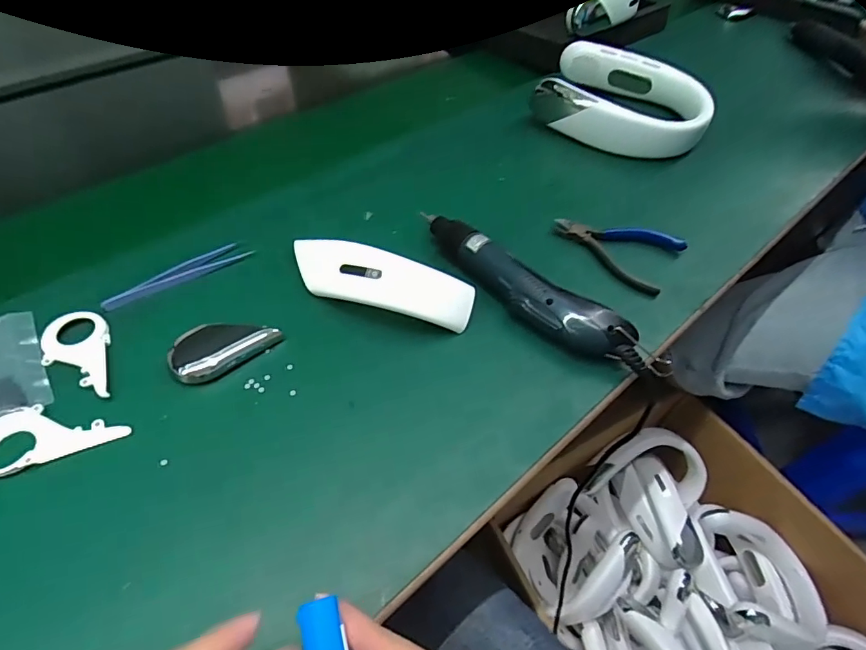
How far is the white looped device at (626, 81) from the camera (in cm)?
62.4
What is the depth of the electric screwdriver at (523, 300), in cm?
42.8
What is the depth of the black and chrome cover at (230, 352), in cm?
39.0
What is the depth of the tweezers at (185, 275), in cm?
43.3
